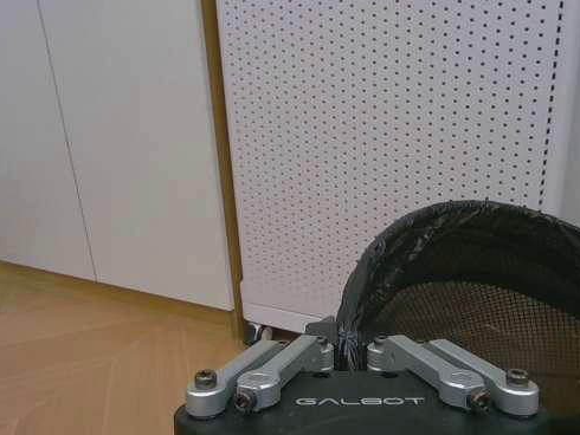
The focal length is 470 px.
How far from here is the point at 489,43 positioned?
0.60 metres

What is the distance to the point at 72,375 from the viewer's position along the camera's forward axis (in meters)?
0.90

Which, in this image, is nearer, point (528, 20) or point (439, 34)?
point (528, 20)

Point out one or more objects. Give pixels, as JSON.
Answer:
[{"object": "trash bin", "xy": [509, 290]}]

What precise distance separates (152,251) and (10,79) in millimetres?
495

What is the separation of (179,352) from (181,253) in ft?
0.66

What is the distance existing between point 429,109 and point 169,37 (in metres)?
0.47

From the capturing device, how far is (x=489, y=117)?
24.44 inches

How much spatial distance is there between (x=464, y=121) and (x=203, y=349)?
668 millimetres

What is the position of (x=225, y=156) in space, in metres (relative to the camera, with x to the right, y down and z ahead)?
(-0.117, -0.111, 0.865)

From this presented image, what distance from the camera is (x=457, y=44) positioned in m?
0.62

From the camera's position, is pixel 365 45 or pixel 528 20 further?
pixel 365 45

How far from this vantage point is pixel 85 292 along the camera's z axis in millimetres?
1232

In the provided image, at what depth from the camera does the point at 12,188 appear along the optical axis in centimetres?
117.3

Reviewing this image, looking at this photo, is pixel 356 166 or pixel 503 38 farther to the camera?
pixel 356 166

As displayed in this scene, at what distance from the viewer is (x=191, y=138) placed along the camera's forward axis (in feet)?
2.86

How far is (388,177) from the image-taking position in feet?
2.35

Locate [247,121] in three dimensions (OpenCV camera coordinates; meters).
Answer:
(-0.072, -0.166, 0.815)
